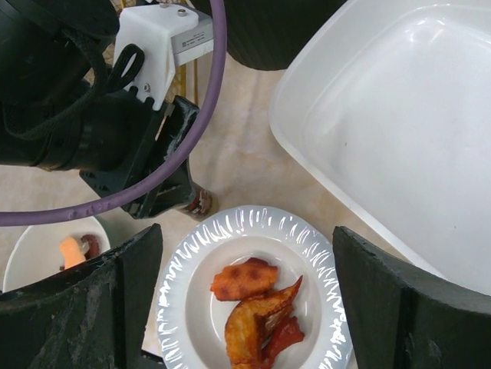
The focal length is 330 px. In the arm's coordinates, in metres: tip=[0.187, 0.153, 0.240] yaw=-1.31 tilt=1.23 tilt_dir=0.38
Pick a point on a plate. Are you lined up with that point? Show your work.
Plate: pixel (247, 232)
Where the gripper would land if lowered straight down: (312, 271)
Offset right in the picture ≈ -0.067 m
Offset up in the picture ≈ 0.043 m
Picture right, in the arm's axes = (cos(yaw), sin(yaw)) = (cos(-1.31), sin(-1.31)) = (0.258, -0.966)
Picture up, in the arm's axes = (-sin(yaw), cos(yaw)) = (0.966, 0.258)
Move = offset right × picture right + offset up × picture up = -0.067 × (0.258, -0.966) + 0.043 × (0.966, 0.258) = (0.024, 0.076) m
Goal = tip + move = (0.187, 0.153) + (0.024, 0.076) = (0.211, 0.229) m
Distance to move = √(0.024² + 0.076²) = 0.080 m
Lined up (within 0.02 m)? 0.080 ≥ 0.02, so no
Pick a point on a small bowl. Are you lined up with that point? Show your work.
Small bowl: pixel (34, 261)
Where the gripper would land if lowered straight down: (312, 271)
Offset right in the picture ≈ -0.347 m
Offset up in the picture ≈ 0.019 m
Picture right, in the arm's axes = (cos(yaw), sin(yaw)) = (cos(-1.31), sin(-1.31)) = (0.258, -0.966)
Picture up, in the arm's axes = (-sin(yaw), cos(yaw)) = (0.966, 0.258)
Move = offset right × picture right + offset up × picture up = -0.347 × (0.258, -0.966) + 0.019 × (0.966, 0.258) = (-0.071, 0.340) m
Goal = tip + move = (0.187, 0.153) + (-0.071, 0.340) = (0.116, 0.493) m
Distance to move = √((-0.071)² + 0.340²) = 0.347 m
Lined up (within 0.02 m)? 0.347 ≥ 0.02, so no
